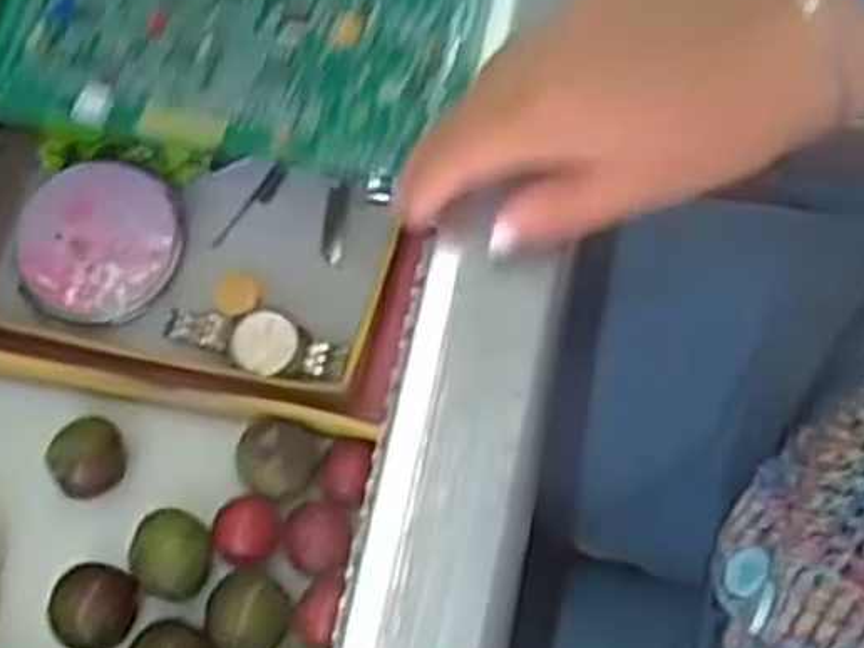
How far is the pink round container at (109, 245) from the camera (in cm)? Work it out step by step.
Edges: (14, 244), (184, 244)
Physical size ≈ 7.2 cm
Size in pixels = 184 − 14 = 170 px
Focal length ≈ 1210 px
Distance = focal length × physical size / size in pixels = 1210 × 7.2 / 170 = 51.2 cm
